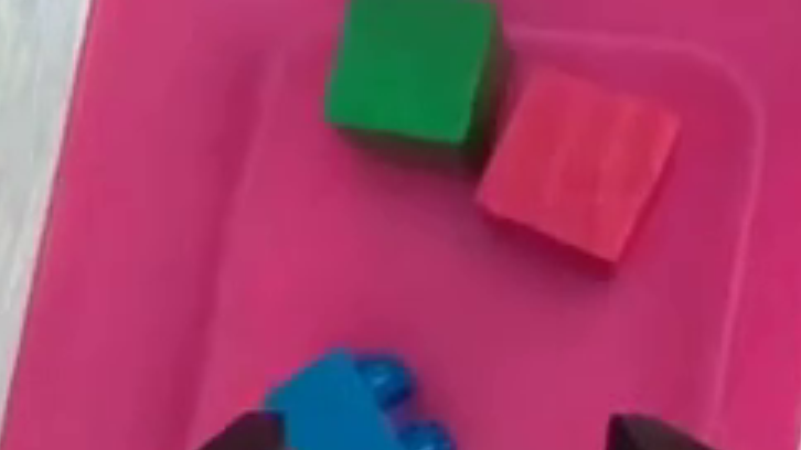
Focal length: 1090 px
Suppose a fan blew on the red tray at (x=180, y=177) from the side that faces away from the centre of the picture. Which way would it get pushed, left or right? right
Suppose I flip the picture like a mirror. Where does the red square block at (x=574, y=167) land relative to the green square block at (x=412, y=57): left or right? left
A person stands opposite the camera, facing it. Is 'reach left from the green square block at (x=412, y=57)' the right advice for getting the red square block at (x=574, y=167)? yes
